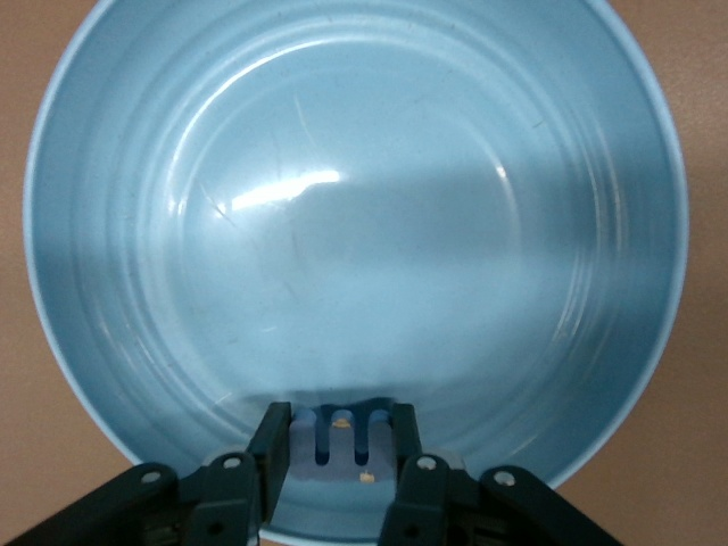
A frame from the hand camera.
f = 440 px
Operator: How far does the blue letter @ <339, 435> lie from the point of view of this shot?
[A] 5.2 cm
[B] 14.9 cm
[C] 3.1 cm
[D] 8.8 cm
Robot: [B] 14.9 cm
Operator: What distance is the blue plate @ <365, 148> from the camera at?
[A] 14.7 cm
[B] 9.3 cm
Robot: [A] 14.7 cm
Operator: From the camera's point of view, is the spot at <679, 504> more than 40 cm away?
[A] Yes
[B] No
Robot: [B] No
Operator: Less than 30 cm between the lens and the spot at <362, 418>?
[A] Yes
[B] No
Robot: [A] Yes
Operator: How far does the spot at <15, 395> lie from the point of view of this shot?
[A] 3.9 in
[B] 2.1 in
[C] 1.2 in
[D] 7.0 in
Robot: [D] 7.0 in
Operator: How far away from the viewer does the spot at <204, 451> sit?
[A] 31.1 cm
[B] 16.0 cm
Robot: [B] 16.0 cm
